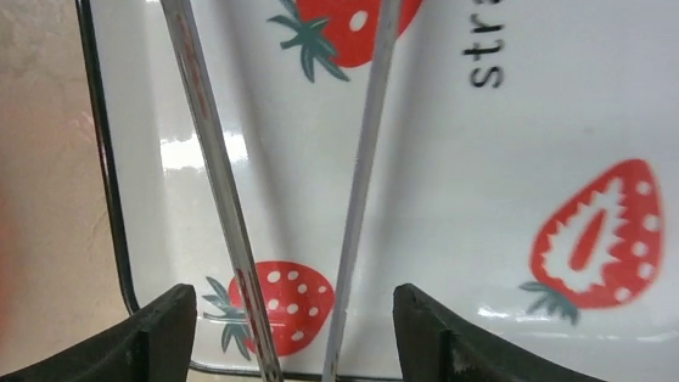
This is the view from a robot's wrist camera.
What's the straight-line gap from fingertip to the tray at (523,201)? The tray at (523,201) is 4.1 in away.
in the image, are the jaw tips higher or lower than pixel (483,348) The jaw tips are higher in the image.
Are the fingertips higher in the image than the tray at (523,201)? No.
